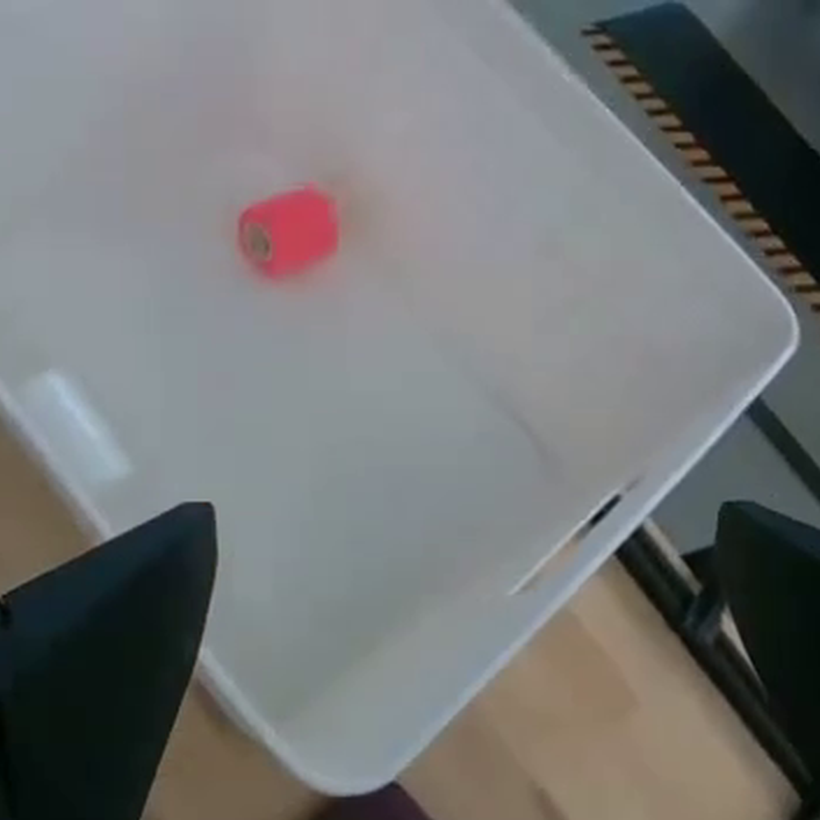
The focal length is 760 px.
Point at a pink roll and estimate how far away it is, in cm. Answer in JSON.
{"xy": [286, 233], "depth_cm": 49.2}
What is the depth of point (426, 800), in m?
0.42
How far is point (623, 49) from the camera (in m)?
2.04
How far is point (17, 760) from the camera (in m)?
0.06
